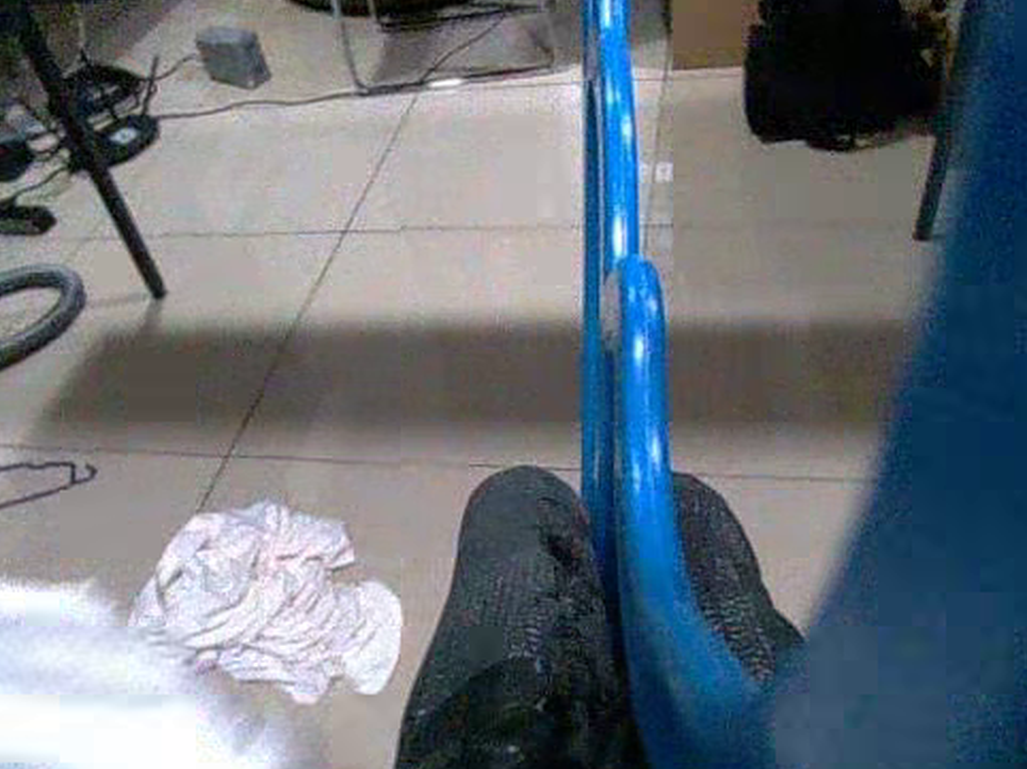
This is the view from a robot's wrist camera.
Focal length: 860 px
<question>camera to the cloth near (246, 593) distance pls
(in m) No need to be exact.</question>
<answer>I'd estimate 1.04 m.</answer>
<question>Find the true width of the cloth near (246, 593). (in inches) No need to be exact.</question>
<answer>The cloth near (246, 593): about 9 in.</answer>
